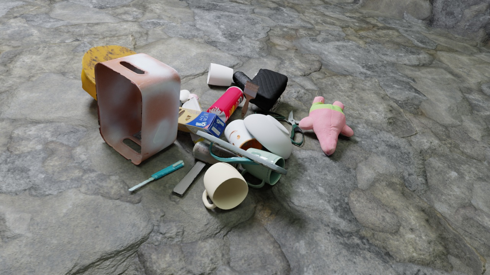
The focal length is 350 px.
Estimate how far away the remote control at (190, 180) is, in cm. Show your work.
Edges: (201, 161), (175, 195)
True size parallel to the image plane ≈ 11.5 cm
Size in pixels = √((201 - 175)² + (195 - 161)²) = 43 px
Depth = focal length × true size / size in pixels = 350 × 11.5 / 43 = 93.6 cm
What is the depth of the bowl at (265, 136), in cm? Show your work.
Edges: (247, 115), (290, 156)
True size parallel to the image plane ≈ 17.5 cm
Size in pixels = √((290 - 247)² + (156 - 115)²) = 59 px
Depth = focal length × true size / size in pixels = 350 × 17.5 / 59 = 103.8 cm
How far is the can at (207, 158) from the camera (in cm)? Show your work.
Edges: (193, 146), (238, 165)
True size parallel to the image plane ≈ 14.0 cm
Size in pixels = √((238 - 193)² + (165 - 146)²) = 49 px
Depth = focal length × true size / size in pixels = 350 × 14.0 / 49 = 100.0 cm
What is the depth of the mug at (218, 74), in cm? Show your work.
Edges: (207, 74), (233, 74)
True size parallel to the image plane ≈ 10.0 cm
Size in pixels = 233 - 207 = 26 px
Depth = focal length × true size / size in pixels = 350 × 10.0 / 26 = 134.6 cm
